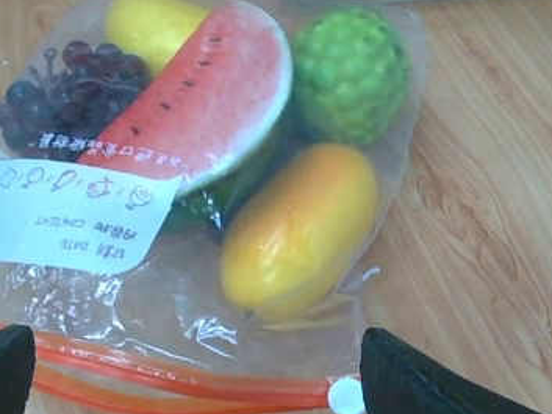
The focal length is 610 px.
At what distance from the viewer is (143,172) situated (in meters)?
0.27

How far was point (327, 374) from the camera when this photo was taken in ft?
0.81

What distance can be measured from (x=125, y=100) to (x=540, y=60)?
0.940ft

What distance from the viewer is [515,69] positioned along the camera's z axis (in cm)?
43.4

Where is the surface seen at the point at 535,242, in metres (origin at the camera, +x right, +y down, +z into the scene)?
(0.153, 0.022, 0.374)

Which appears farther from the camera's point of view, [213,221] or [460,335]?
[460,335]

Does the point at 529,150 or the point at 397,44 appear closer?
the point at 397,44

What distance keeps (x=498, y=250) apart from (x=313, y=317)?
151 mm

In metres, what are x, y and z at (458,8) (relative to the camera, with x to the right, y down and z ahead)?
(0.128, -0.139, 0.456)

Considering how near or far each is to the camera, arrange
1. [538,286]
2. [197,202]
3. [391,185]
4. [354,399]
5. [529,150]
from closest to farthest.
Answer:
[354,399], [197,202], [391,185], [538,286], [529,150]

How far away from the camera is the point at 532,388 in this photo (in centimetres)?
33.4

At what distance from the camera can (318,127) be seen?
34.2 cm

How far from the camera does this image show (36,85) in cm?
31.6

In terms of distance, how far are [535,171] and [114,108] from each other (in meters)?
0.26

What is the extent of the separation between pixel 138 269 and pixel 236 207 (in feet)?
0.27

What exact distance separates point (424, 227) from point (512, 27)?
0.567 feet

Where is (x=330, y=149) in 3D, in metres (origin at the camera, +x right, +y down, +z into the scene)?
(0.029, -0.030, 0.334)

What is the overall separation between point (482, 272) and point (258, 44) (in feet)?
0.60

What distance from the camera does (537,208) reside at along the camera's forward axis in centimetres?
38.5

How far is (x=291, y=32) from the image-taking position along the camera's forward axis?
0.40 m

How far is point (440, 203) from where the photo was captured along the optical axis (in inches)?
15.08

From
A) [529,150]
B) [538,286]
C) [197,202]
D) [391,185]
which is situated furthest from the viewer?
[529,150]

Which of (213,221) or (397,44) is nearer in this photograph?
(213,221)
